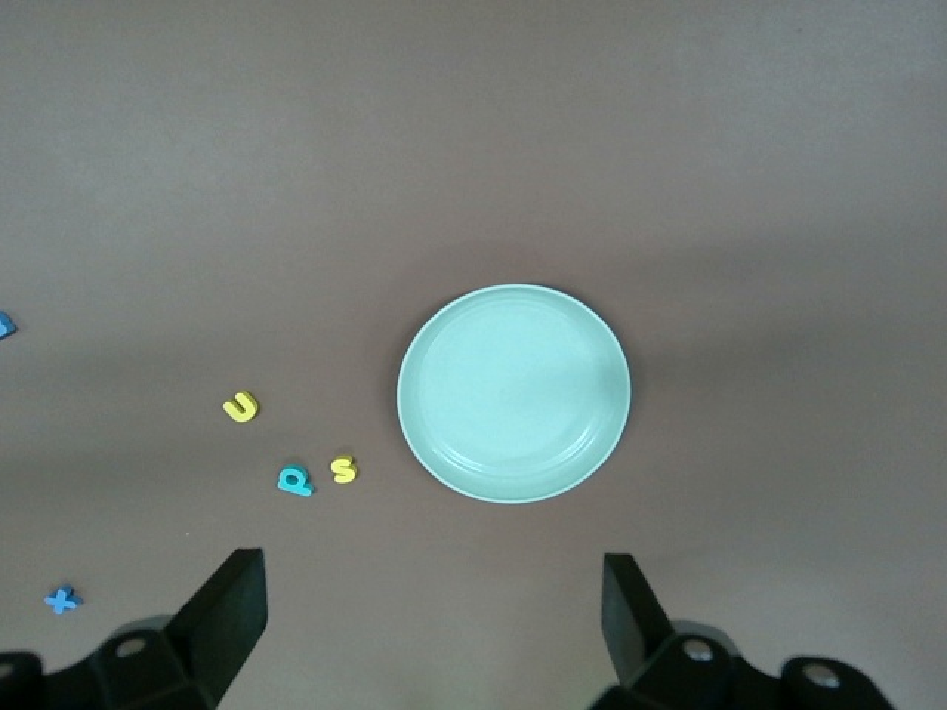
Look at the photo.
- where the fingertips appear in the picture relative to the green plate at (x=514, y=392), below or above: below
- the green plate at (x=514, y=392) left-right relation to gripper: right
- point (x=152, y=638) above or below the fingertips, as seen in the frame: below
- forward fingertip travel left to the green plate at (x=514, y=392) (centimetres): 34.2
